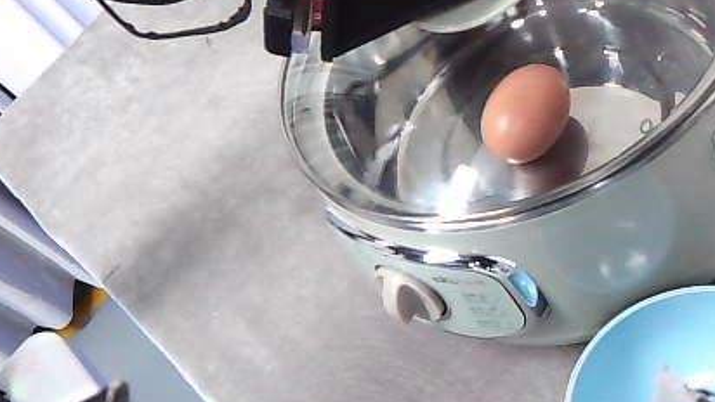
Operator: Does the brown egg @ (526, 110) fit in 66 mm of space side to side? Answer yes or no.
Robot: Yes
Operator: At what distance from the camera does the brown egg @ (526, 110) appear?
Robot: 404 mm
